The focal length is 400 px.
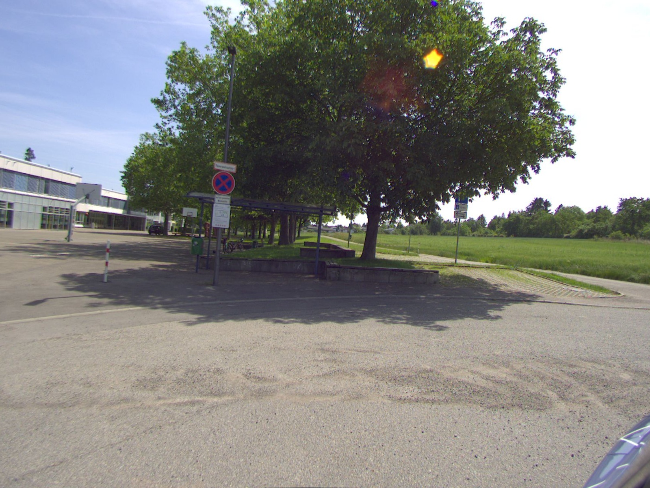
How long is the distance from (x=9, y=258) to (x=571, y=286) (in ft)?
61.9

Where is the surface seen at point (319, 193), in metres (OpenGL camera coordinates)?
(-0.28, 2.36, -19.53)

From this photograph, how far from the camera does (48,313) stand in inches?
266

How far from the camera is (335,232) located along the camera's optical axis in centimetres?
7995

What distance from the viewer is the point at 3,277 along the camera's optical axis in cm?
952

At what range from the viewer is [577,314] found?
879cm

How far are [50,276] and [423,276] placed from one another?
10651 mm

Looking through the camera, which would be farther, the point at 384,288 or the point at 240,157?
the point at 240,157

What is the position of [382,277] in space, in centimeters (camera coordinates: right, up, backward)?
(182, -103, -1302)

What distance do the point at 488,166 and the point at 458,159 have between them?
1.21 metres

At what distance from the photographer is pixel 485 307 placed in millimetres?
9334

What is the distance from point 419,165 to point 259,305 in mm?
5692

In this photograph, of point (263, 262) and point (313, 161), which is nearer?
point (313, 161)

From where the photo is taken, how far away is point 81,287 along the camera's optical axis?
907 centimetres

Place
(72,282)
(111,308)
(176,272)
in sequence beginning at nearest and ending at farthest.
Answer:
(111,308) < (72,282) < (176,272)

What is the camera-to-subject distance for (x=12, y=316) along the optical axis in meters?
6.36

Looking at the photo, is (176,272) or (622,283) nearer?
(176,272)

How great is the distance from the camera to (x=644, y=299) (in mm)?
11706

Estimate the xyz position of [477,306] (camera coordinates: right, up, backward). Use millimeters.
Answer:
(3468, -1374, -9356)

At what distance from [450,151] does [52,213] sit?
51.1m

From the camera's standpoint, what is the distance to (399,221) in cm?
1982

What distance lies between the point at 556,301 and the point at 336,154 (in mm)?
6869

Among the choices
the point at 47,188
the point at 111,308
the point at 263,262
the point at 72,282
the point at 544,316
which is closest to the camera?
the point at 111,308
